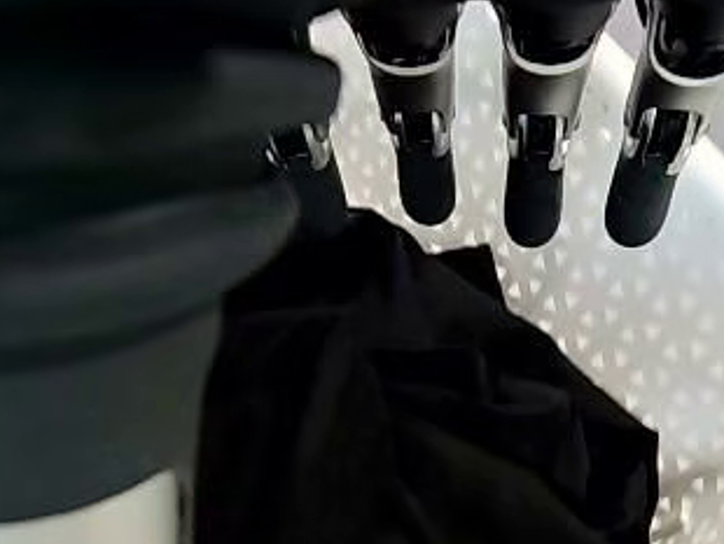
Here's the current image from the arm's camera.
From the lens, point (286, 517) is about 7.9 inches away.
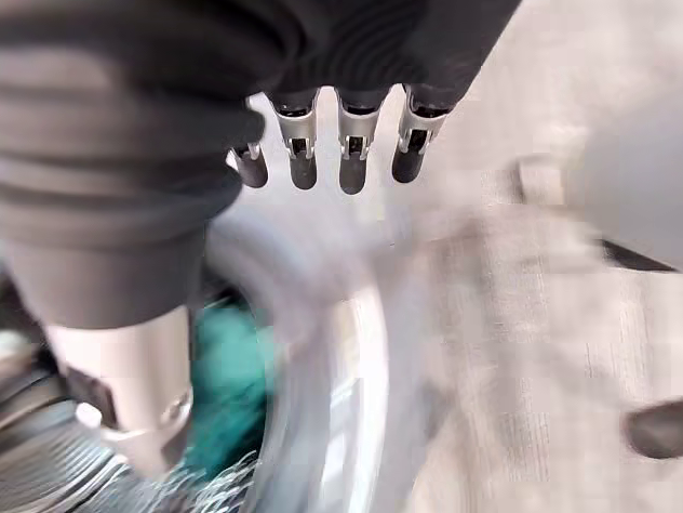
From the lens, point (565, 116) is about 17.7 inches away.
